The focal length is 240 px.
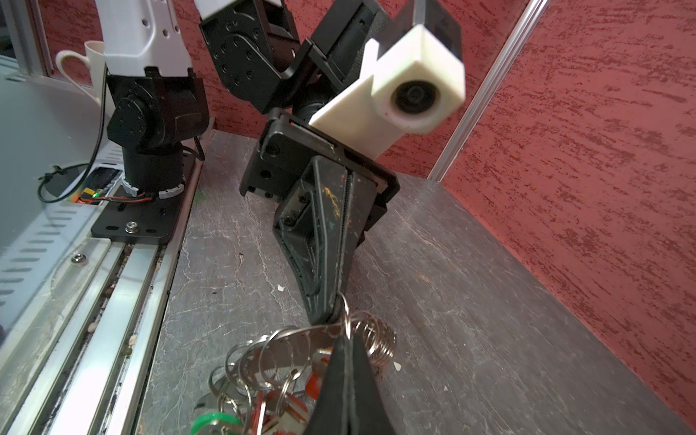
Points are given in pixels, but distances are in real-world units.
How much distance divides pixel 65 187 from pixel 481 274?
662mm

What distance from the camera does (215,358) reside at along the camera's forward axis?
0.219 m

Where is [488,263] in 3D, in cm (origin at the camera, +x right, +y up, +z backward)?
(31.5, -10.7, -53.4)

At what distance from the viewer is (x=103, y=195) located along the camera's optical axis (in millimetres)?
306

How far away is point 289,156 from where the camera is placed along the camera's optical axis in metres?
0.142

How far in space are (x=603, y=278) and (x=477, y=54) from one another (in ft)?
1.954

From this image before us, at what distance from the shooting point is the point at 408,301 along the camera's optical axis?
36.0 centimetres

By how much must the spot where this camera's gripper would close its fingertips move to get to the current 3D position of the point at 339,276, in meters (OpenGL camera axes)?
(-0.001, 0.020, -0.026)

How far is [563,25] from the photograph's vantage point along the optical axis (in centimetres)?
60.2

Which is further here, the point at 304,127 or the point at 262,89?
the point at 262,89

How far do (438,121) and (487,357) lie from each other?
0.348 m

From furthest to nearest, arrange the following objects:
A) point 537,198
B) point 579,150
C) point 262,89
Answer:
point 537,198, point 579,150, point 262,89

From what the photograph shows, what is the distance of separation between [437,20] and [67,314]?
327 millimetres

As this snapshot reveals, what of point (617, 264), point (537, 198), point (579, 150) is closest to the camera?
point (617, 264)

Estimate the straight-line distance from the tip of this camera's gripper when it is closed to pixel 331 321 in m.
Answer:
0.020

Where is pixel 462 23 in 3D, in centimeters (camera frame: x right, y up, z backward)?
(30.9, 45.5, -63.5)

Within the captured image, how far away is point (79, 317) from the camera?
205mm

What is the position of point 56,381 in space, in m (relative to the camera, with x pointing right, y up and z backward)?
(-0.204, -0.114, -0.173)

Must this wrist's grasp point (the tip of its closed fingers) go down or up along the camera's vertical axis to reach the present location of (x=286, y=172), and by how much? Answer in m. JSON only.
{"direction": "up", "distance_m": 0.073}

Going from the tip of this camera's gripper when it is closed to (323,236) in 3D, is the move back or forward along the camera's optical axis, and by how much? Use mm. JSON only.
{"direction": "forward", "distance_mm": 31}

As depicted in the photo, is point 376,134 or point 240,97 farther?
point 240,97

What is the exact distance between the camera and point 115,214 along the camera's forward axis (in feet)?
0.920

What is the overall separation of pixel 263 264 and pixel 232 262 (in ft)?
0.120

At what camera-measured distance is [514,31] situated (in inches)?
26.79

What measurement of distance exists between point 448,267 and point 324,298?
0.417 meters

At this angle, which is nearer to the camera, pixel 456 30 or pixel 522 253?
pixel 456 30

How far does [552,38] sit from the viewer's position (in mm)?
621
